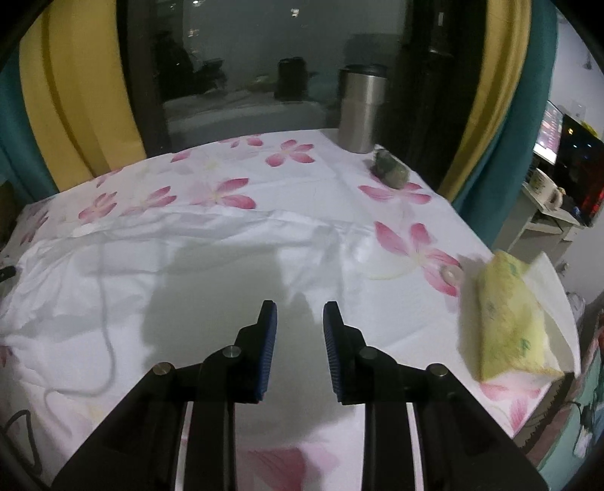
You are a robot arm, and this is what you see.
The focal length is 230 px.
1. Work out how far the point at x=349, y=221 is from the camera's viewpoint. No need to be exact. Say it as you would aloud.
twenty-five centimetres
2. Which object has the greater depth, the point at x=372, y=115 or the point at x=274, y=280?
the point at x=372, y=115
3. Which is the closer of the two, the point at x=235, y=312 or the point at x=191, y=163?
the point at x=235, y=312
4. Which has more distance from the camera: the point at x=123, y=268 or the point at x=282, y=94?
the point at x=282, y=94
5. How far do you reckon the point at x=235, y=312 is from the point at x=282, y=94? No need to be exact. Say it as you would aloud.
sixty-nine centimetres
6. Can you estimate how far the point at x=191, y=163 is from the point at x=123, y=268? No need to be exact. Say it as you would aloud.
twenty-four centimetres
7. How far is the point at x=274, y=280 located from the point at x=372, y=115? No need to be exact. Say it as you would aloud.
thirty-two centimetres
